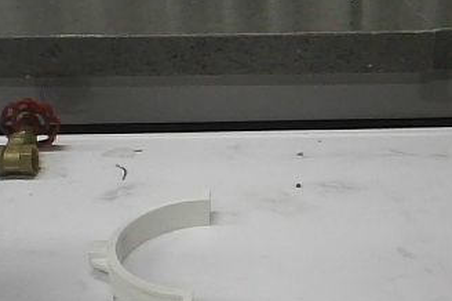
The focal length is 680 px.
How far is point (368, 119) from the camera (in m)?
0.665
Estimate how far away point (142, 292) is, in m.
0.386
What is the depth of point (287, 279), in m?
0.427
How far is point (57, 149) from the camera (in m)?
0.620
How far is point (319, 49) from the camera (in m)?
0.620
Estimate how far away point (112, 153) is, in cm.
61.6
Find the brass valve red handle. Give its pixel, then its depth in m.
(28, 123), 0.598 m
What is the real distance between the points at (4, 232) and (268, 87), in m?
0.286
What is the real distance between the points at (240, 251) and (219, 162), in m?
0.153
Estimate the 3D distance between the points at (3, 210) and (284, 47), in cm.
28.2
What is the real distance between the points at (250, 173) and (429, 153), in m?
0.163
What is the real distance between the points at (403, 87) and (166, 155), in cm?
23.6
